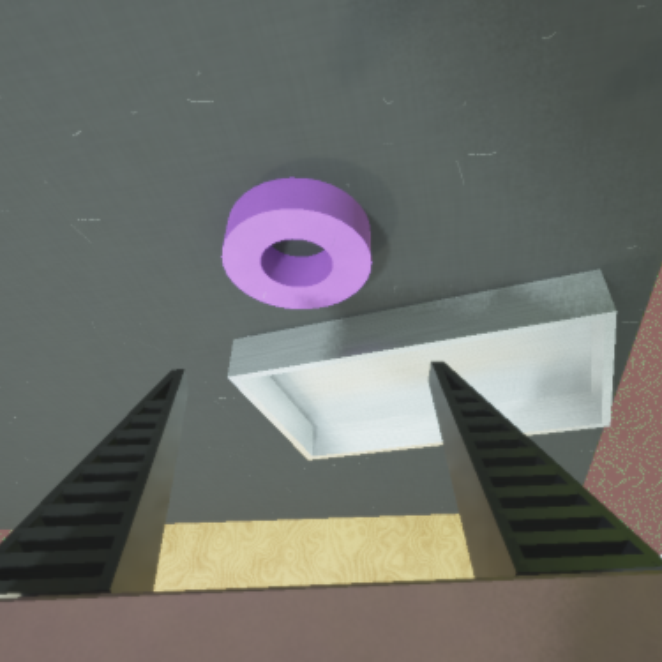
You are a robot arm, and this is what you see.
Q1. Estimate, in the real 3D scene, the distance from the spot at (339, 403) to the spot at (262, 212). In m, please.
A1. Approx. 0.194 m.

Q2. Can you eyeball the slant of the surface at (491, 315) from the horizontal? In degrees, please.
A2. Approx. 90 degrees.

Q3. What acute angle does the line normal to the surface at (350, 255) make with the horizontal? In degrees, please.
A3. Approx. 90 degrees.

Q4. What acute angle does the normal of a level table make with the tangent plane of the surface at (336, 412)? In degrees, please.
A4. Approx. 90 degrees.

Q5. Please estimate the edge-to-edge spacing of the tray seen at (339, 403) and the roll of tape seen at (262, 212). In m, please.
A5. Approx. 0.037 m.

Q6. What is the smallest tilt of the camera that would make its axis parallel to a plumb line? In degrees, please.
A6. Approx. 55 degrees.

